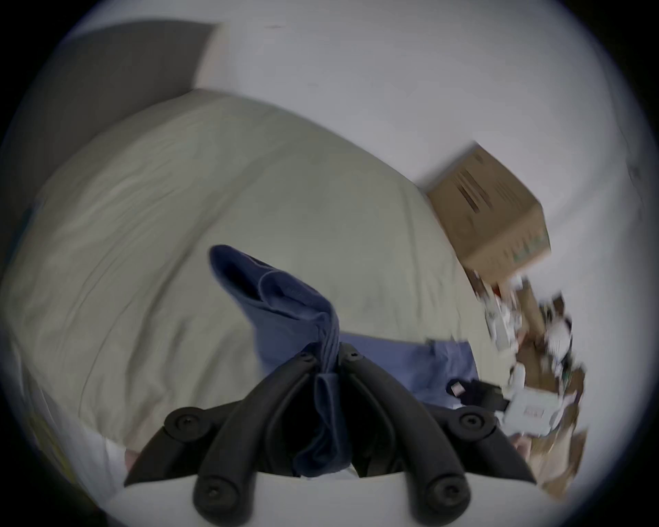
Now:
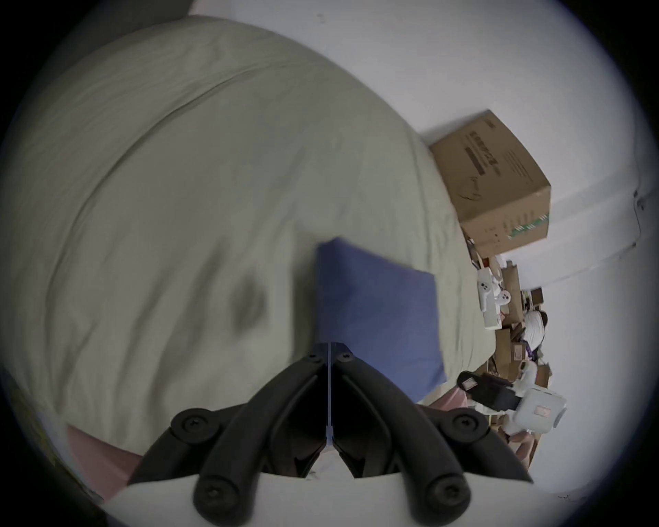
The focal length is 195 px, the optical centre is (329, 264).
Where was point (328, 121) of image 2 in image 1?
[320, 208]
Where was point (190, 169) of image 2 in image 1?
[221, 279]
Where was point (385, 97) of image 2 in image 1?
[376, 154]
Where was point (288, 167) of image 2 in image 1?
[289, 266]
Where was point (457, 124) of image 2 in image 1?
[446, 162]
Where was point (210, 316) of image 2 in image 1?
[246, 375]
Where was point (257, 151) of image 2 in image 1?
[265, 257]
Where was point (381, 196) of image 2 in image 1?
[369, 269]
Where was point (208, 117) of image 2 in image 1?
[225, 230]
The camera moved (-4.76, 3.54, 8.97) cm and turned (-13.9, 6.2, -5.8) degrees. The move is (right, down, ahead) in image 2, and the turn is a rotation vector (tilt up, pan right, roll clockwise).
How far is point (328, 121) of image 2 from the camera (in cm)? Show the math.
Same point in image 1: (320, 208)
Lens distortion: too large to triangulate
Depth by eye ≈ 30.8 cm
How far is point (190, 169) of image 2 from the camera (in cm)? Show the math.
Same point in image 1: (221, 279)
Lens distortion: too large to triangulate
Depth by eye ≈ 13.7 cm
